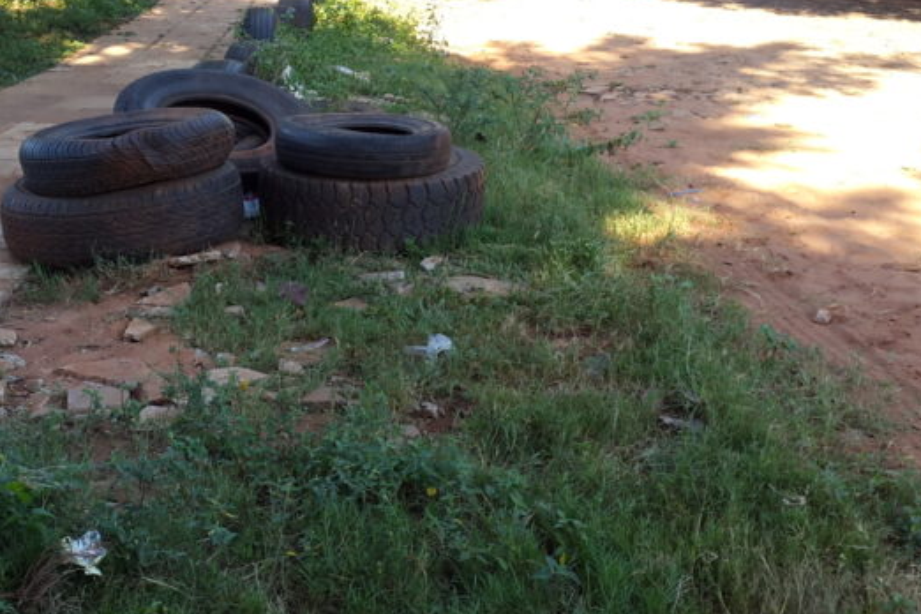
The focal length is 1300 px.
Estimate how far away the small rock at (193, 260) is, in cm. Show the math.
Edge pixels: (167, 266), (228, 252)
Actual span ≈ 25.0 cm
Span in pixels = √((228 - 167)² + (266 - 252)²) = 63 px
Distance from the camera = focal length · actual span / span in pixels = 1300 · 25.0 / 63 = 515.9 cm
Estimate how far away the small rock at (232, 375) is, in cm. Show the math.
Edge pixels: (205, 373), (267, 377)
Actual span ≈ 19.6 cm
Span in pixels = √((267 - 205)² + (377 - 373)²) = 62 px
Distance from the camera = focal length · actual span / span in pixels = 1300 · 19.6 / 62 = 411.0 cm
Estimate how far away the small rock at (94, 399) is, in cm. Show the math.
Edge pixels: (65, 397), (129, 397)
Actual span ≈ 19.2 cm
Span in pixels = 129 - 65 = 64 px
Distance from the camera = focal length · actual span / span in pixels = 1300 · 19.2 / 64 = 390.0 cm
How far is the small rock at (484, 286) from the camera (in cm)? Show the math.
Edge pixels: (445, 283), (515, 289)
Actual span ≈ 26.7 cm
Span in pixels = √((515 - 445)² + (289 - 283)²) = 70 px
Distance from the camera = focal length · actual span / span in pixels = 1300 · 26.7 / 70 = 495.9 cm
